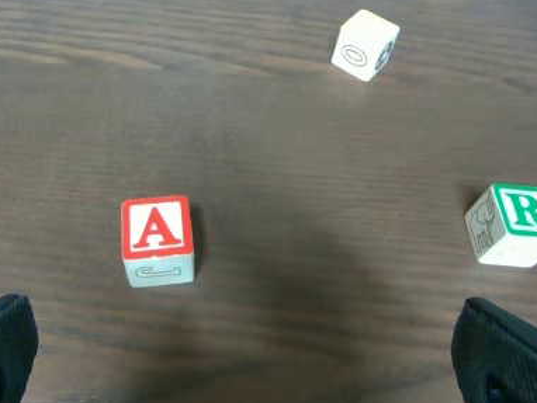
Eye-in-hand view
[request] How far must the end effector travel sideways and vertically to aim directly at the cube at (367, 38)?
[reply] 8.0 centimeters right and 1.4 centimeters up
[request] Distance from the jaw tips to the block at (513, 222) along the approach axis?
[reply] roughly 10.8 centimeters
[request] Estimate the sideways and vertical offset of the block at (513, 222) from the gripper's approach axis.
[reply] 12.9 centimeters right and 4.8 centimeters down
